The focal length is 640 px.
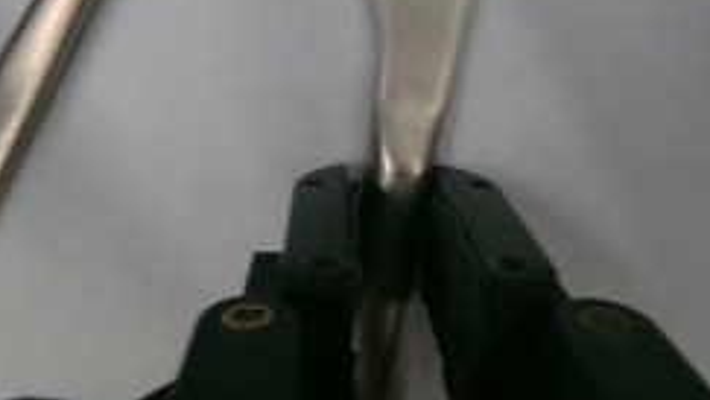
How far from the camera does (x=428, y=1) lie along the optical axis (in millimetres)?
101

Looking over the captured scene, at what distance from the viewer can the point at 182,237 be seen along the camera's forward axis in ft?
0.360

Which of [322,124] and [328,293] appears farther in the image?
[322,124]

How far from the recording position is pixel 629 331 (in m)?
0.067

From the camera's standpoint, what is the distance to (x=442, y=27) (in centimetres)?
10.2

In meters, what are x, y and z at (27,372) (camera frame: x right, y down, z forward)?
(-0.060, 0.031, 0.114)

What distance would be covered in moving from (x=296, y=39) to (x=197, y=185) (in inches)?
1.18

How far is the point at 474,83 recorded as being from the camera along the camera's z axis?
0.342 ft

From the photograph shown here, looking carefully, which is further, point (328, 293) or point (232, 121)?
point (232, 121)

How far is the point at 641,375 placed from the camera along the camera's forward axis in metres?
0.060

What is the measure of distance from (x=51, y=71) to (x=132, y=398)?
60 mm

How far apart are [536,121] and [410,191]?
30mm

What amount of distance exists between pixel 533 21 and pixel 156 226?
72mm

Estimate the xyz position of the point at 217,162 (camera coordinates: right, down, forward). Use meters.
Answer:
(-0.023, -0.007, 0.107)

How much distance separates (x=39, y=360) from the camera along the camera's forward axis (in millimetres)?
114

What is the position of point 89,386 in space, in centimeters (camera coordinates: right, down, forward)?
(-4.8, 3.4, 11.5)

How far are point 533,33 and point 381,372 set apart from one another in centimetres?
5.8

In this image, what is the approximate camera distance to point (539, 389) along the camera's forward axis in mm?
73

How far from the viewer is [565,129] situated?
105mm

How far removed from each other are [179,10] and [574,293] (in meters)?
0.082

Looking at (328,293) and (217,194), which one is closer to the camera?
(328,293)
